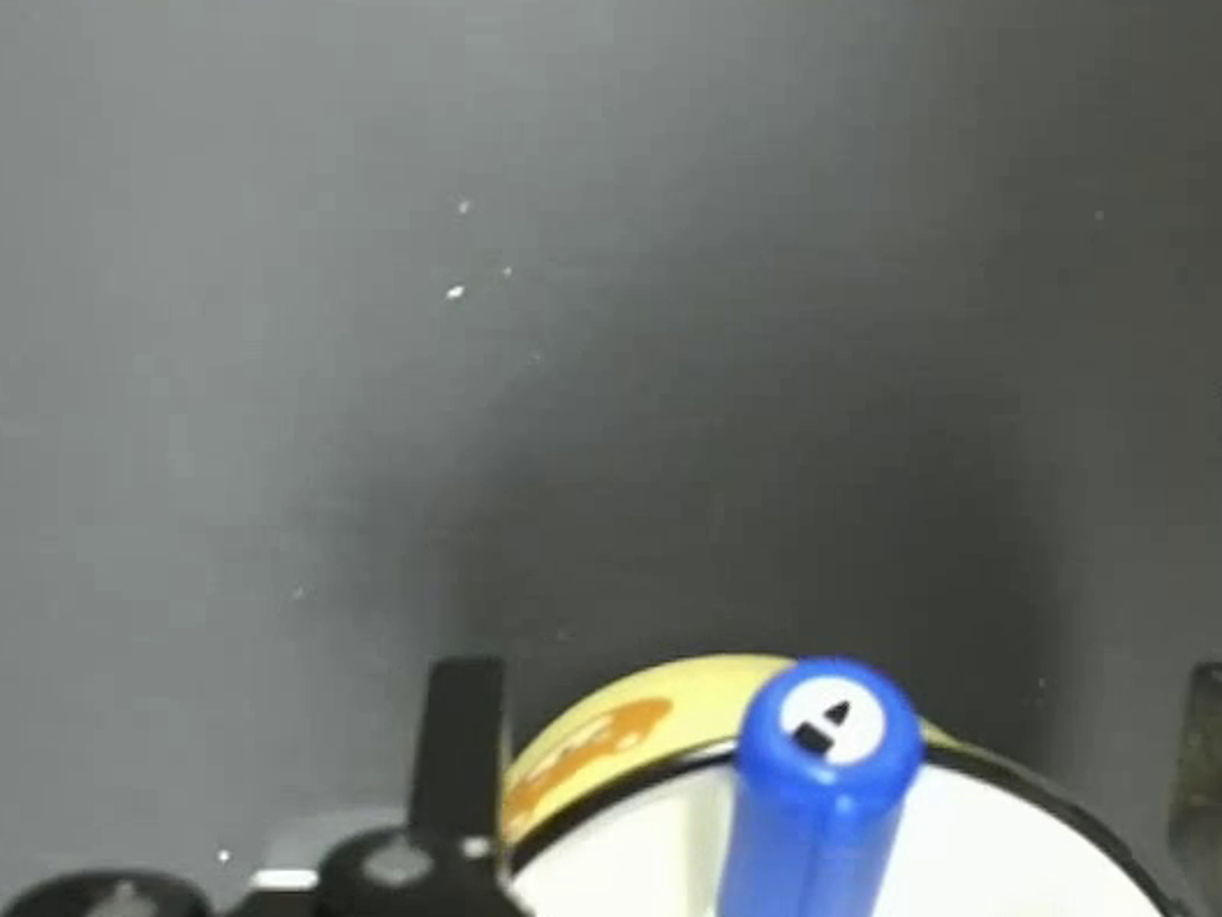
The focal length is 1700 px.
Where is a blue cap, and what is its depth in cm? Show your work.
Location: (832, 725)
Edges: (737, 792), (891, 841)
Size in the image = sqrt((891 - 737)^2 + (841 - 792)^2) = 162 px
Actual size ≈ 1.6 cm
Depth = focal length * actual size / size in the image = 1700 * 1.6 / 162 = 16.8 cm
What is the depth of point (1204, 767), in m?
0.16
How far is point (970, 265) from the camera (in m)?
0.27
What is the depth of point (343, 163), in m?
0.26
